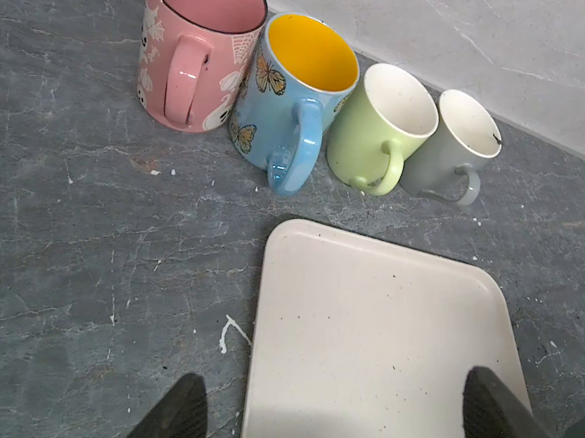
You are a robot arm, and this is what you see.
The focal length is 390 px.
From the camera's view, the space between the blue butterfly mug seen at <312, 90> and the grey mug seen at <464, 143> lies on which side of the blue butterfly mug seen at <312, 90>, left or right?
Answer: right
If a box is put right beside the pink mug seen at <206, 4> on its left-hand side in the picture, is it horizontally closer to the grey mug seen at <464, 143> than the pink mug seen at <206, 4> is?
Answer: no
If this photo were flipped left to right, would the pink mug seen at <206, 4> appear to the right or left of the blue butterfly mug seen at <312, 90>?
Answer: right
Suppose a haze effect is added that grows stronger toward the bottom of the picture; which of the blue butterfly mug seen at <312, 90> or the pink mug seen at <206, 4> looks hazier?
Answer: the blue butterfly mug
